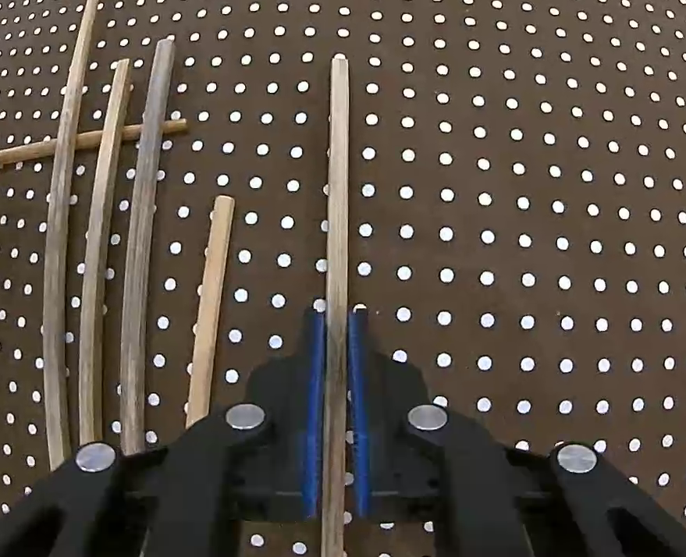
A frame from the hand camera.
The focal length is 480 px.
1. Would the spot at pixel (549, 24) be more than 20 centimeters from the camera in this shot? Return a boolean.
false
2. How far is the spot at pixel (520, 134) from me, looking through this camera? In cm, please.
roughly 14.3 centimeters
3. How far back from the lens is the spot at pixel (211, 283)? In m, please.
roughly 0.140 meters
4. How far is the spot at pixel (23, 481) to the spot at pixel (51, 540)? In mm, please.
roughly 107 millimeters
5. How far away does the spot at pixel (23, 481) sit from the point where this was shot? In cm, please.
roughly 13.0 centimeters
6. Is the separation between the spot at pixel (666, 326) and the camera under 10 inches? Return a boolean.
true
